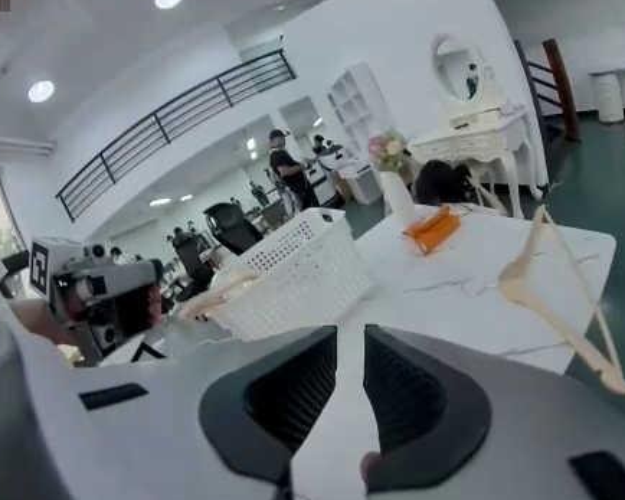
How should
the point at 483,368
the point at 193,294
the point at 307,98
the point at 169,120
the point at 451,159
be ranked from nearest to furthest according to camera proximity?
the point at 483,368 < the point at 451,159 < the point at 193,294 < the point at 169,120 < the point at 307,98

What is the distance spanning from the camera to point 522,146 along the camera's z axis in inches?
42.08

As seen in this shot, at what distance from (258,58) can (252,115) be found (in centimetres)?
133.2

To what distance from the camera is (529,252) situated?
308 millimetres

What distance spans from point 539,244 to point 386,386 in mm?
477

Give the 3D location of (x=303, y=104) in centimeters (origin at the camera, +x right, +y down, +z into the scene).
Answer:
(-29.5, -319.7, 422.5)

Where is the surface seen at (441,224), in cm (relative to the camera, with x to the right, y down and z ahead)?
(34.5, -6.4, 51.9)

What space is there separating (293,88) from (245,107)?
1090mm

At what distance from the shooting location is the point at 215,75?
3507mm

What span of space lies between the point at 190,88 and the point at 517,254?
17.422ft

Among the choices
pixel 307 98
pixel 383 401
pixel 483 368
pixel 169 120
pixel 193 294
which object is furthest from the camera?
pixel 307 98

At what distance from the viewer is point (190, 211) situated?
4.797 m

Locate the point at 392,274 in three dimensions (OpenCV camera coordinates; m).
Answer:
(0.204, 0.067, 0.541)

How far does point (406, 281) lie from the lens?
488mm

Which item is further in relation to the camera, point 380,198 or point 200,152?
point 200,152

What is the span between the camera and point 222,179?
4855mm

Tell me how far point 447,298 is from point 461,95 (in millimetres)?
2032

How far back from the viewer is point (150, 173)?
12.476ft

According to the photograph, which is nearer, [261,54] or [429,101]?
[429,101]

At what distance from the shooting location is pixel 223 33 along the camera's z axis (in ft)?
10.603

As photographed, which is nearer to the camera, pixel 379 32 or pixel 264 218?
pixel 379 32

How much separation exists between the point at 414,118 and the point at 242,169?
408.0 centimetres

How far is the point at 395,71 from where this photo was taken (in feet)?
5.849
